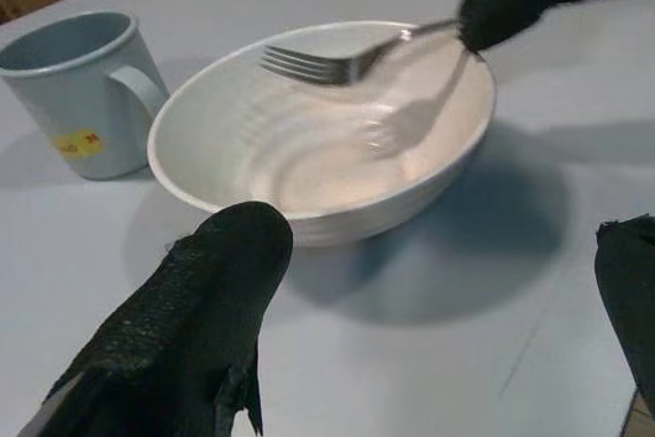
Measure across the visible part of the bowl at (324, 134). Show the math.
Real span ≈ 14.1 cm
Edges: (154, 173), (494, 97)
Apparent span = √((494 - 154)² + (173 - 97)²) = 348 px
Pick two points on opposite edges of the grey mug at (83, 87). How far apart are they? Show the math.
Real span ≈ 9.7 cm
Edges: (56, 22), (120, 173)
Apparent span = √((120 - 56)² + (173 - 22)²) = 164 px
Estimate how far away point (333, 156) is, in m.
0.276
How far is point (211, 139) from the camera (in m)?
0.247
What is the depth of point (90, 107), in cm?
26.5
